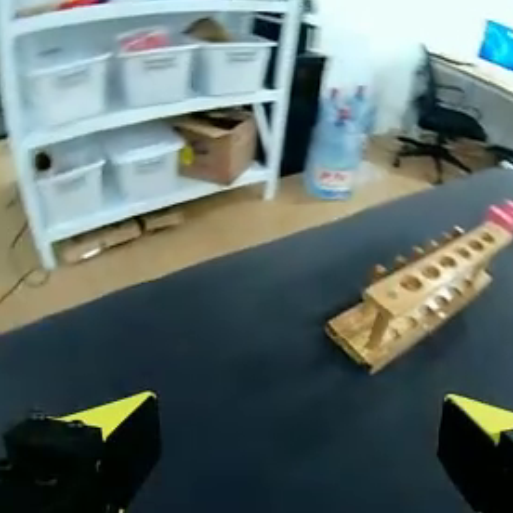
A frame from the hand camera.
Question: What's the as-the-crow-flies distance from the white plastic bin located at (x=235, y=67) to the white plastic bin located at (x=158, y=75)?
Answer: 318mm

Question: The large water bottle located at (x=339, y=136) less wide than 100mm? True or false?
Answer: False

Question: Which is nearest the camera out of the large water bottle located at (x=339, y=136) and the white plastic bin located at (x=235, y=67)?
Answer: The white plastic bin

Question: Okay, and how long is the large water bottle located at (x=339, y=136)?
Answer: 535mm

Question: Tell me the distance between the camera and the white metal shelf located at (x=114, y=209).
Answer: 1502mm

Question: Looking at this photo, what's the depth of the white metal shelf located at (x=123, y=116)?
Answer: 1275mm

